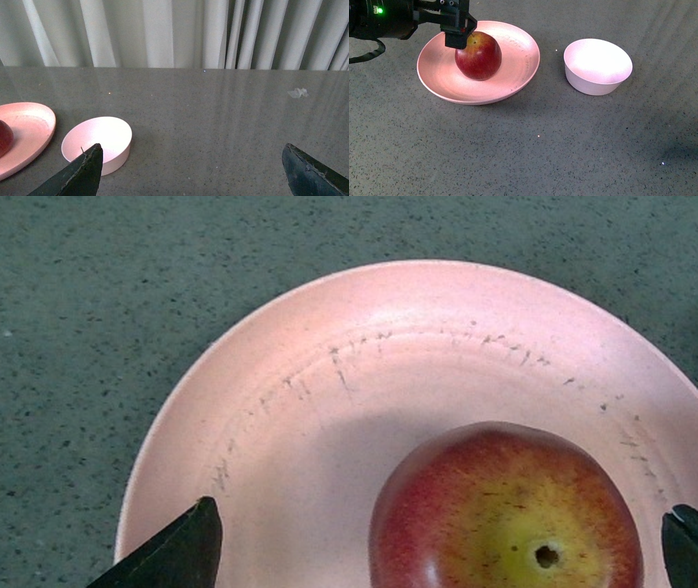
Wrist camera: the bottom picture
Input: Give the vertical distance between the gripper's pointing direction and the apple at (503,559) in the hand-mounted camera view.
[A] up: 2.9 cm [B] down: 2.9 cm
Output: B
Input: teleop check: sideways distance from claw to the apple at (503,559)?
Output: Right: 2.0 cm.
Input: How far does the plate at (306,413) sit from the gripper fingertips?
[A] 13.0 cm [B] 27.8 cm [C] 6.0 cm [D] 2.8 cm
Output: A
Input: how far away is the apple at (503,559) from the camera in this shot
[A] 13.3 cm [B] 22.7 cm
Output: A
